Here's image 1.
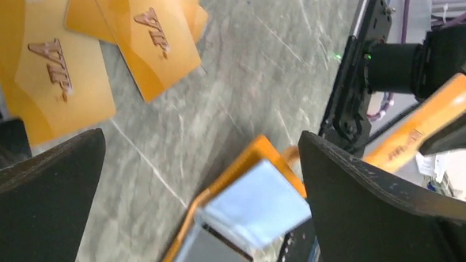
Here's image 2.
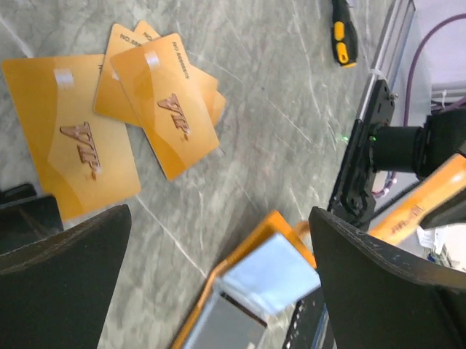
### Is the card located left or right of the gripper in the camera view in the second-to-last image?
Left.

